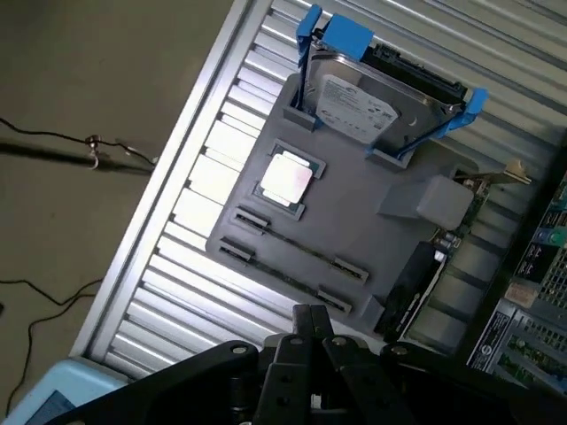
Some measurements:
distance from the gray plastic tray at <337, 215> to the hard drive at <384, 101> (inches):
5.7
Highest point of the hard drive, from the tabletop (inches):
6.2
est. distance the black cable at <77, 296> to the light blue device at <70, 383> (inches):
42.3
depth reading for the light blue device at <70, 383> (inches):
13.5
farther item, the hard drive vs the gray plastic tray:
gray plastic tray
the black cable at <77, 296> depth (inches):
49.7
